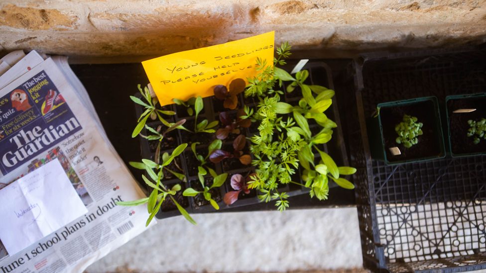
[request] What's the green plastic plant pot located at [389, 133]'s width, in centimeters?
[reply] Approximately 10 cm
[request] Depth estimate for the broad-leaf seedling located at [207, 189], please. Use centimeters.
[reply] Approximately 65 cm
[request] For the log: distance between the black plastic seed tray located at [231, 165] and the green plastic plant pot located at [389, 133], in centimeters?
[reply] Approximately 25 cm
